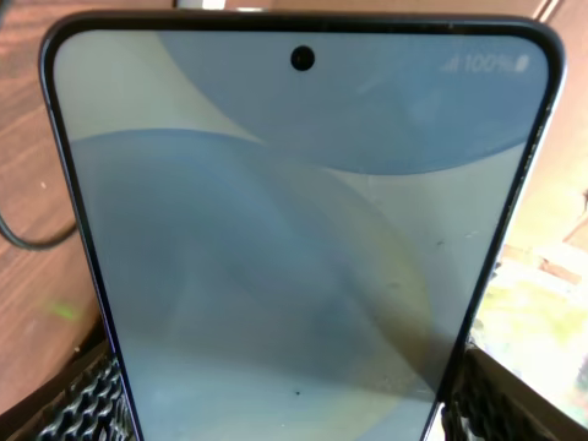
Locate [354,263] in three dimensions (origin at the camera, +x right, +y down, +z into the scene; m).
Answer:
(0.011, 0.008, 0.075)

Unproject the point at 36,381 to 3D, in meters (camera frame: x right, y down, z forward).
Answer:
(-0.220, 0.138, 0.324)

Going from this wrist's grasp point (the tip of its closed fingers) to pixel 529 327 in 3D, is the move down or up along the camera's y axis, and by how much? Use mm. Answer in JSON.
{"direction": "down", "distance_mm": 246}

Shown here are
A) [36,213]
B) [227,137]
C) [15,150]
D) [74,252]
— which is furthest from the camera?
[74,252]

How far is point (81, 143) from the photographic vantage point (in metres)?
0.061

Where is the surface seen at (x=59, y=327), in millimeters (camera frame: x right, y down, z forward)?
(-204, 93, 331)

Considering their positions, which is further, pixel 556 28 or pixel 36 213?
pixel 556 28

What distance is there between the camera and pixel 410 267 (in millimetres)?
75

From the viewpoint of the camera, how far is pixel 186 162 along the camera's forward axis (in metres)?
0.064

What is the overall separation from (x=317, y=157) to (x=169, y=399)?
0.219ft

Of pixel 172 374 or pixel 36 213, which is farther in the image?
pixel 36 213

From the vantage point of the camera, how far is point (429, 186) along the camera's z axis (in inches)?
2.65

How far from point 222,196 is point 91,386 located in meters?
0.047

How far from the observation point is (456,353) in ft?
0.279

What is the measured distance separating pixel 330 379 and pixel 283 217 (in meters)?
0.042

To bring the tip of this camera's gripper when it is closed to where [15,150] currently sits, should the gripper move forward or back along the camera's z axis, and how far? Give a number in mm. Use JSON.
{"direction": "forward", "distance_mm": 107}

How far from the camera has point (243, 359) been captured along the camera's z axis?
0.085 metres

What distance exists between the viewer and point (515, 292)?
1012 mm

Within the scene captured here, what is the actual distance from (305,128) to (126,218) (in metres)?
0.035

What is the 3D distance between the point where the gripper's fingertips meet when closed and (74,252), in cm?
27.3

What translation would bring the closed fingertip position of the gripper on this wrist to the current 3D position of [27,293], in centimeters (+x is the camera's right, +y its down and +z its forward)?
(-17.8, 1.7, 16.8)

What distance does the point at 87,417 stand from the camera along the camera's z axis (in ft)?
0.245

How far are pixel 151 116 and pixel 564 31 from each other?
83.7 centimetres

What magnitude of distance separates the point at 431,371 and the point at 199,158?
0.218ft

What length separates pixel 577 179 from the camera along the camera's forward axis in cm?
82.3

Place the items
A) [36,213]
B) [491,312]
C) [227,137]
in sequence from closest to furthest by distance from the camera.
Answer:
1. [227,137]
2. [36,213]
3. [491,312]

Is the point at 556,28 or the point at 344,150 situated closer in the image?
the point at 344,150
